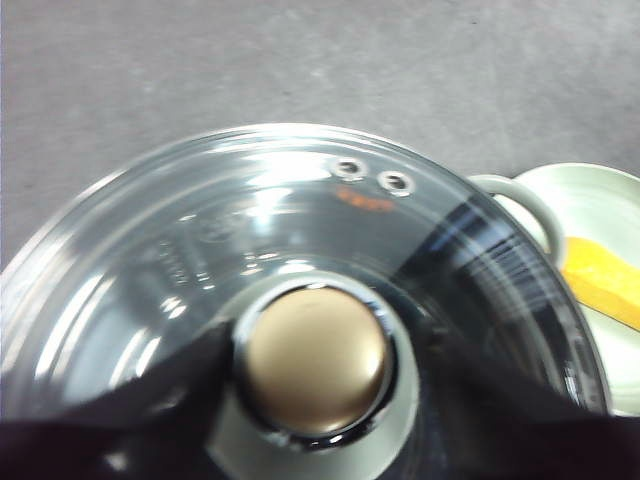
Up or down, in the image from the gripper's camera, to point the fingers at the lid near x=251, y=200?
up
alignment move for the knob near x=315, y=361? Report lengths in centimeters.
0.3 cm left and 0.2 cm down
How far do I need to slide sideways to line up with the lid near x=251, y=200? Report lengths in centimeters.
3.6 cm left
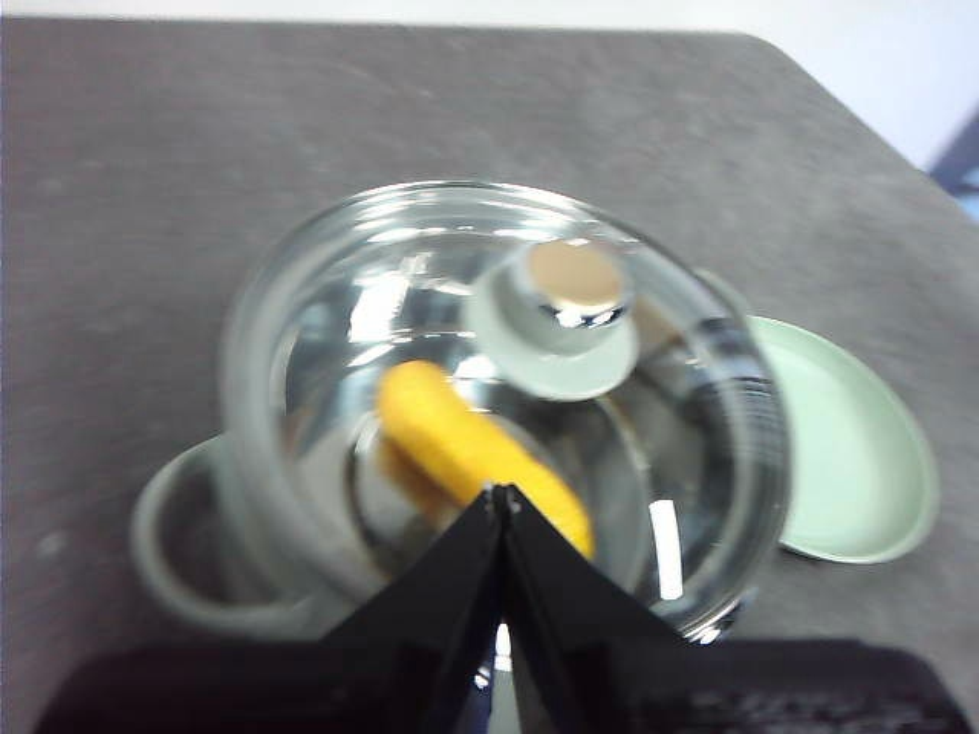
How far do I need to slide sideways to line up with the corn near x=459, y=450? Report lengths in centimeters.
1.8 cm left
